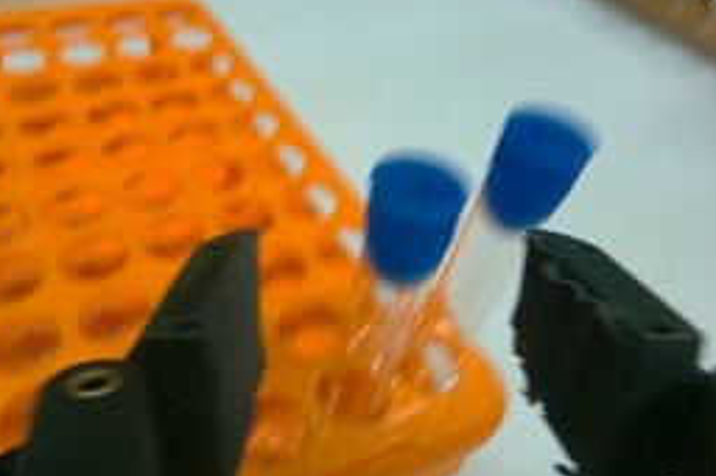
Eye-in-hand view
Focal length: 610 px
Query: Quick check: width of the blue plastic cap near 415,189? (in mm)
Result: It measures about 14 mm.
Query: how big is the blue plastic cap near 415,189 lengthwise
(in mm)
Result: Best guess, 21 mm.
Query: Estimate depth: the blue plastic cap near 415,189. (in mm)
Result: The camera is 99 mm from the blue plastic cap near 415,189.
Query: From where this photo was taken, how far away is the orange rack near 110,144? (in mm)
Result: I'd say 206 mm.
